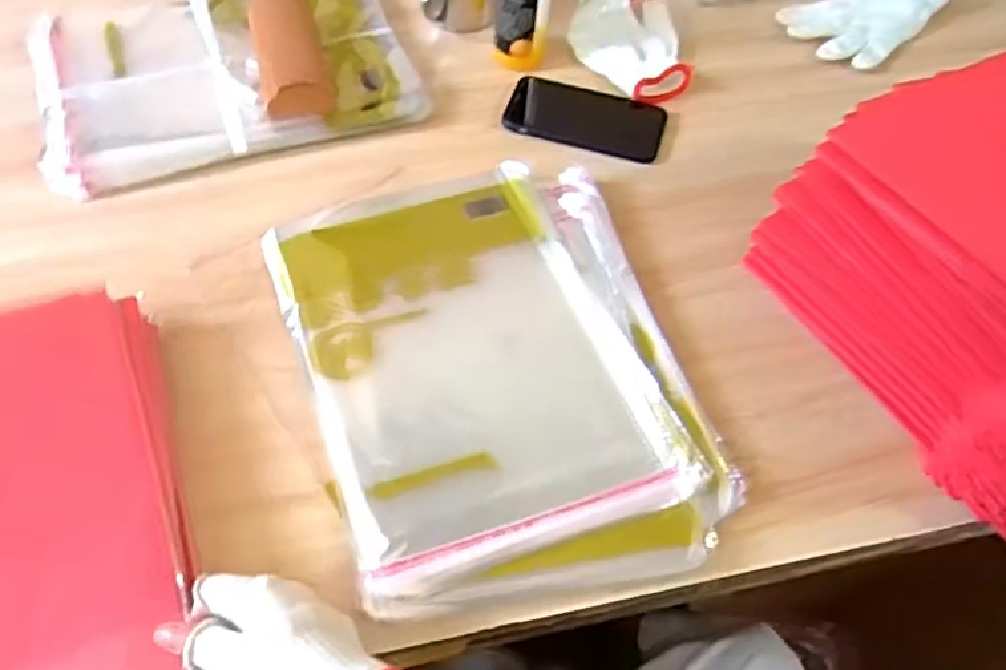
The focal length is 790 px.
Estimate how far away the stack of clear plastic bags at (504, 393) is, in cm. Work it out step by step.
Endpoints: (451, 184), (565, 587)
Physical size ≈ 32.6 cm
Apparent size = √((565 − 451)² + (587 − 184)²) = 419 px
Depth = focal length × physical size ÷ apparent size = 790 × 32.6 ÷ 419 = 61.5 cm
